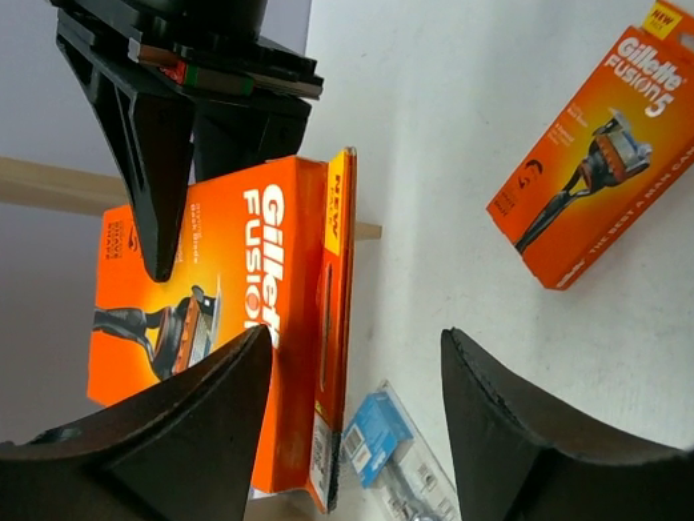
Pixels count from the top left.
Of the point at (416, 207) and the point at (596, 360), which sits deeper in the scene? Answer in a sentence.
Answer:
When the point at (416, 207) and the point at (596, 360) are compared by camera distance, the farther is the point at (416, 207).
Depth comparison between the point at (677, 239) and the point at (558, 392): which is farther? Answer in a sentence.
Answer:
Given the point at (677, 239) and the point at (558, 392), the farther one from the lens is the point at (558, 392).
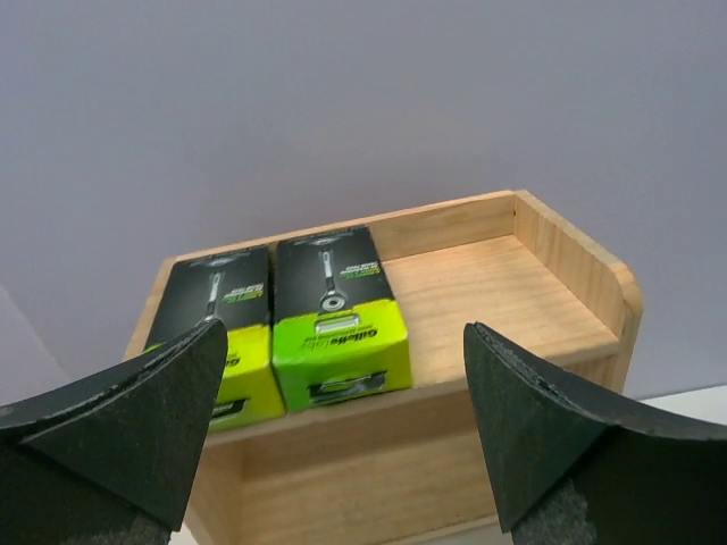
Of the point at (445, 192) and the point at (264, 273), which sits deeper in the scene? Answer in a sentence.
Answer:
When the point at (445, 192) and the point at (264, 273) are compared by camera distance, the farther is the point at (445, 192).
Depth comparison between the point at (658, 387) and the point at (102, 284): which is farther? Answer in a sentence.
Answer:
Given the point at (658, 387) and the point at (102, 284), the farther one from the lens is the point at (658, 387).
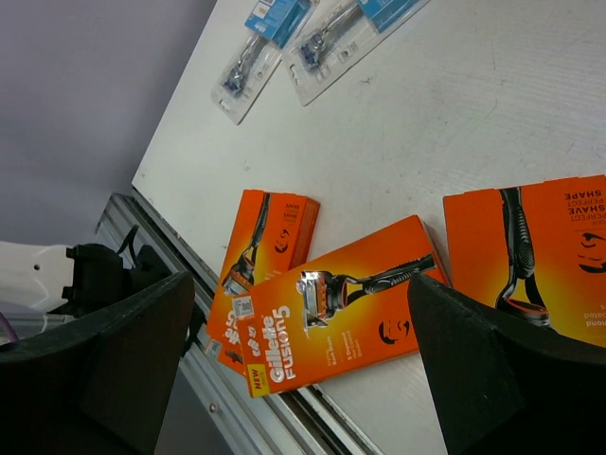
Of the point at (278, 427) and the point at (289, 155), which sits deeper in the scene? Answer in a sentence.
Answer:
When the point at (278, 427) and the point at (289, 155) are compared by camera distance, the farther is the point at (289, 155).
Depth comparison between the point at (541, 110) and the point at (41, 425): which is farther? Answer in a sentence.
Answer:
Given the point at (541, 110) and the point at (41, 425), the farther one from the lens is the point at (541, 110).
